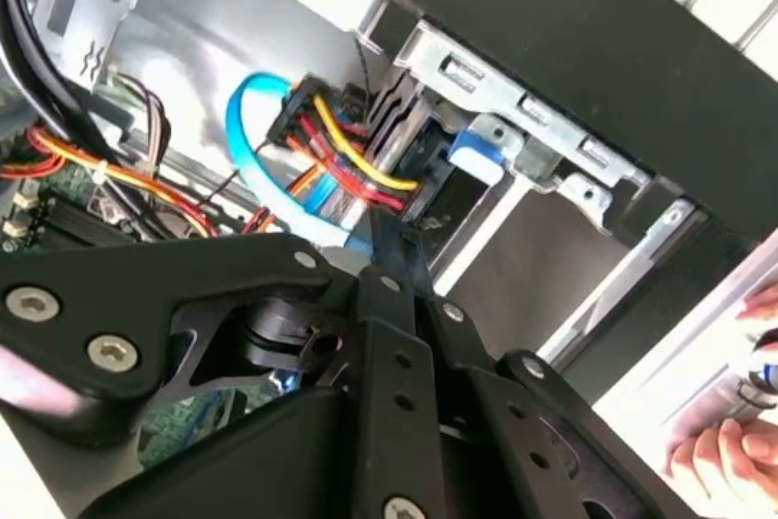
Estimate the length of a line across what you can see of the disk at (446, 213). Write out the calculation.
Actual size ≈ 1.2 cm
Endpoints: (430, 202), (459, 223)
Apparent size = √((459 − 430)² + (223 − 202)²) = 36 px
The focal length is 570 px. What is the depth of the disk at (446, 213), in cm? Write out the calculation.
Distance = focal length × actual size / apparent size = 570 × 1.2 / 36 = 19.0 cm
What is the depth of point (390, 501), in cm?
6.5
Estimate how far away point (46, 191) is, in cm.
32.4
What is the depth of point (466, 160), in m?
0.170
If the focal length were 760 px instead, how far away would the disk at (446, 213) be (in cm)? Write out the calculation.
Distance = focal length × actual size / apparent size = 760 × 1.2 / 36 = 25.3 cm
